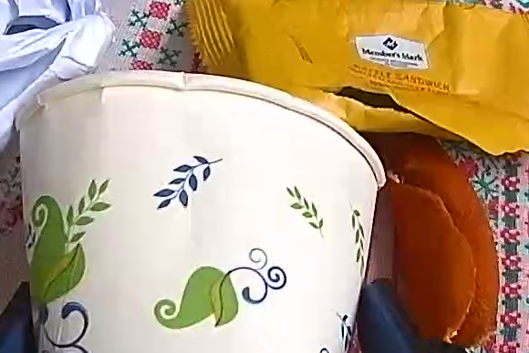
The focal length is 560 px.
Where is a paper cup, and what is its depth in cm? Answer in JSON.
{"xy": [199, 217], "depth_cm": 9.5}
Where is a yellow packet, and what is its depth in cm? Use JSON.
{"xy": [391, 65], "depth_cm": 16.3}
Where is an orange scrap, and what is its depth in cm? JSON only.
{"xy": [447, 283], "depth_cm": 12.8}
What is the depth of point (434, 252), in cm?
13.4
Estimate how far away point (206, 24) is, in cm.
16.2
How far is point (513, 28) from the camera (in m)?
0.174
